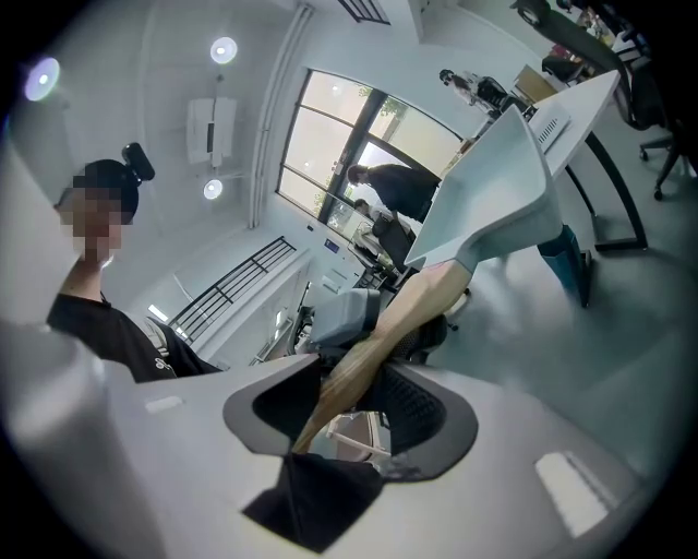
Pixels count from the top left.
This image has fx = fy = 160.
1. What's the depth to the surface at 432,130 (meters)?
approx. 2.333 meters
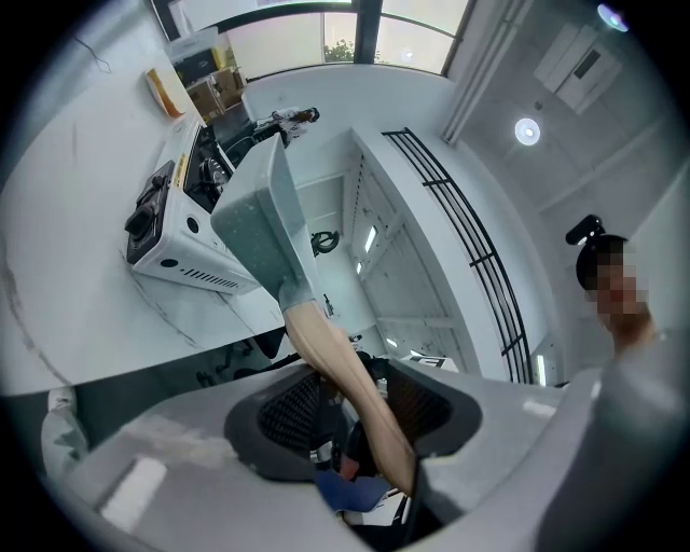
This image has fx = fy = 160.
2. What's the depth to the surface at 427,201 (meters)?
approx. 2.179 meters
